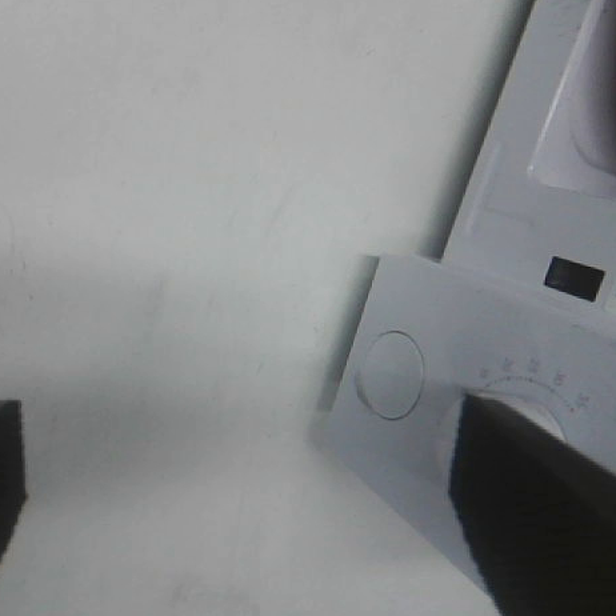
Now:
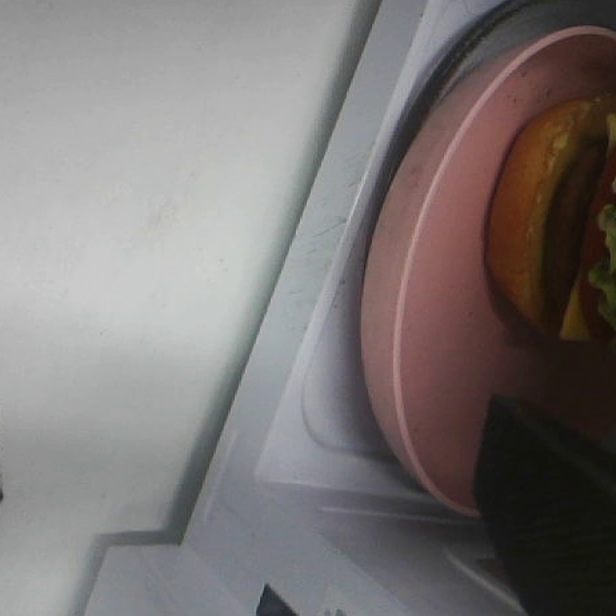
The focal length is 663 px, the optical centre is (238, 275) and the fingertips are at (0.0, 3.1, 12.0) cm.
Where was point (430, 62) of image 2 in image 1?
out of view
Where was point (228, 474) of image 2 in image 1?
[495, 179]
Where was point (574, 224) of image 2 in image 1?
out of view
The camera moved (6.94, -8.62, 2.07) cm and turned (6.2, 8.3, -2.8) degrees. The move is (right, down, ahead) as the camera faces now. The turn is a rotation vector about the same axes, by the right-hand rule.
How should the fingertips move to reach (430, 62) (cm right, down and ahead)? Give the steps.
In image 1: out of view, so can't triangulate
Depth ≈ 27.6 cm
Right of the camera = (x - centre x) × depth / focal length = (430 - 238) × 27.6 / 663 = 8.0 cm
Down from the camera = (y - centre y) × depth / focal length = (62 - 275) × 27.6 / 663 = -8.9 cm
Offset = (right, down, depth) - fingertips = (8.0, -8.9, 27.6) - (0.0, 3.1, 12.0) = (8.0, -12.0, 15.6) cm
Is that point where the fingertips would close? no
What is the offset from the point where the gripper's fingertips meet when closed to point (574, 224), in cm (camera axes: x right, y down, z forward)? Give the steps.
In image 1: out of view, so can't triangulate
Depth ≈ 27.8 cm
Right of the camera ≈ 13.9 cm
Down from the camera ≈ -2.1 cm
Offset = (right, down, depth) - fingertips = (13.9, -2.1, 27.8) - (0.0, 3.1, 12.0) = (13.9, -5.2, 15.8) cm
Is that point where the fingertips would close? no
